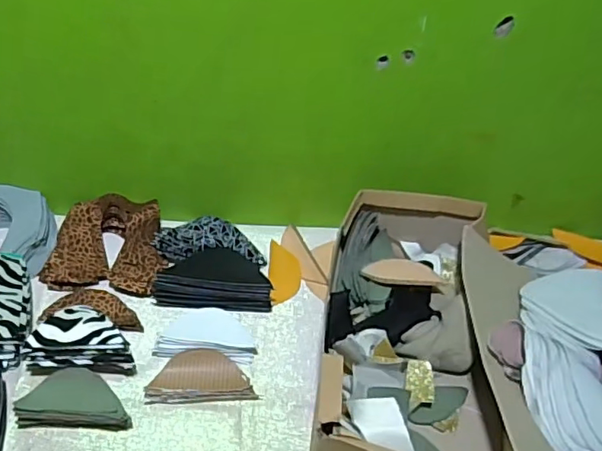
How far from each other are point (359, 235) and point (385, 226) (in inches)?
1.88

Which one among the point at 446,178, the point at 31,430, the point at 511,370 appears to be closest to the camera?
the point at 31,430

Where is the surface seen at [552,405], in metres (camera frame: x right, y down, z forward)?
(0.241, 0.182, 0.592)

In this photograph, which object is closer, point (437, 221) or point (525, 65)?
point (525, 65)

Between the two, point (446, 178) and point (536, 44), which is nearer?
point (536, 44)

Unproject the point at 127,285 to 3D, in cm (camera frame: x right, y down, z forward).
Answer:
(-22.3, 7.7, 66.2)

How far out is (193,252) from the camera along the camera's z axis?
0.709 meters

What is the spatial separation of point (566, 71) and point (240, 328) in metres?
0.438

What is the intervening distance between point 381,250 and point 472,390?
20.0 cm

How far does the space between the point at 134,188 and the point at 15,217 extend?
0.547ft

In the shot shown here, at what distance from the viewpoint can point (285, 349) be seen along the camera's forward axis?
0.664 meters

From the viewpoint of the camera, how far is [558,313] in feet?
2.276

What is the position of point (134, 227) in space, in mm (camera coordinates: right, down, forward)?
(-221, 3, 687)

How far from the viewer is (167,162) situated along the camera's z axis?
0.685m

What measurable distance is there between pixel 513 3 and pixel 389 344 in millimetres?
366

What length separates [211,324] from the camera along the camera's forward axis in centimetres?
64.8

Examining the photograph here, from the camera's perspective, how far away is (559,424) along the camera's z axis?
586 mm

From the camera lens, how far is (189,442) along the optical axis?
566mm

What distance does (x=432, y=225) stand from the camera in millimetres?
760

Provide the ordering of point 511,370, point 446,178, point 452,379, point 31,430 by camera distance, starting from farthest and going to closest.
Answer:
point 446,178 > point 452,379 > point 511,370 > point 31,430

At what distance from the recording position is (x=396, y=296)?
2.330 feet

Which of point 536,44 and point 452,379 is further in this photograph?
point 452,379

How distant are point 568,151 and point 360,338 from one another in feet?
1.089
